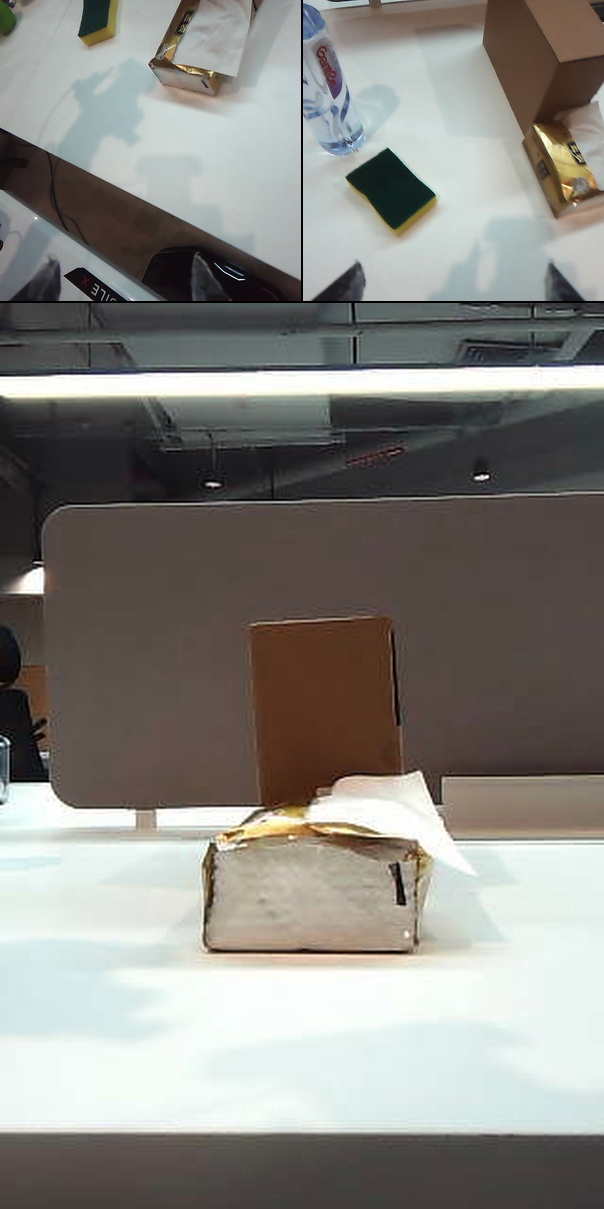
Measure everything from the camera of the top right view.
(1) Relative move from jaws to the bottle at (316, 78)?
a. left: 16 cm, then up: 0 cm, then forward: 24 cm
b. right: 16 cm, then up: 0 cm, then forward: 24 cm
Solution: a.
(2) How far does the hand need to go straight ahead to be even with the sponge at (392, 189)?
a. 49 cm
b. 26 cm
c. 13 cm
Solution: b.
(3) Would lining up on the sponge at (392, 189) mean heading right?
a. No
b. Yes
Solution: a.
